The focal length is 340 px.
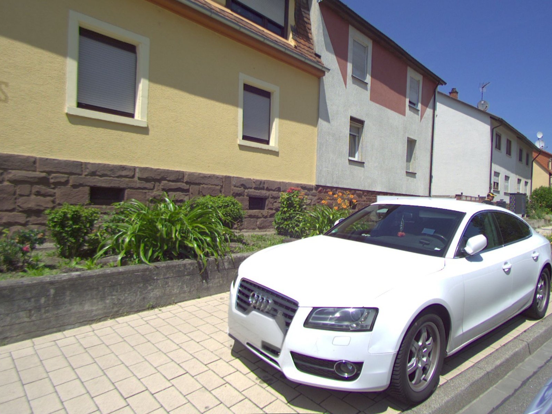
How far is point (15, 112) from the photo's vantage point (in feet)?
17.9

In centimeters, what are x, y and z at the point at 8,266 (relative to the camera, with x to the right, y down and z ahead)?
(-299, 64, 398)

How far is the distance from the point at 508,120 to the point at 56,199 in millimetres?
27028

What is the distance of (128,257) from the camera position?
15.5 feet

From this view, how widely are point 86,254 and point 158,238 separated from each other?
1282 millimetres

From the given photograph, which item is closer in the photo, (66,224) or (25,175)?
(66,224)

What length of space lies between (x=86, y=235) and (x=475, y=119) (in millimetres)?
25923

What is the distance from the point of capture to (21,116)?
5.53m

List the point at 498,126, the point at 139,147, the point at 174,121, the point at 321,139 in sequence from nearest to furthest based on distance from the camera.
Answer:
the point at 139,147
the point at 174,121
the point at 321,139
the point at 498,126

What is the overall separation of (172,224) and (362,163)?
28.1 ft

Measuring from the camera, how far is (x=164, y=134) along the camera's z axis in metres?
7.12

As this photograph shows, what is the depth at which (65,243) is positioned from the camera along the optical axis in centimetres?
489

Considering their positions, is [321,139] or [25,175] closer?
[25,175]

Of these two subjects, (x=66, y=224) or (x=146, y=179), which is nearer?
(x=66, y=224)

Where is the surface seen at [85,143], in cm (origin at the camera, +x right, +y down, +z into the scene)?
(-333, -108, 616)

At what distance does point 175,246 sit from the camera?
5.00 meters

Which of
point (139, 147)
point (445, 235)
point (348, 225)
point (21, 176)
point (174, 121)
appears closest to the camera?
point (445, 235)

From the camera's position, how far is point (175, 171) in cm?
723

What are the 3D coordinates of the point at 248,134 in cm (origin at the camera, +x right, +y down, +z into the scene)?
(-71, -180, 886)

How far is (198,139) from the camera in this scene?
25.1 feet

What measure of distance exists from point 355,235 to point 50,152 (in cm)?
518

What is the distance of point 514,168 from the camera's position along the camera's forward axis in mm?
27814

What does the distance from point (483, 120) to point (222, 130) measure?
22.7 metres
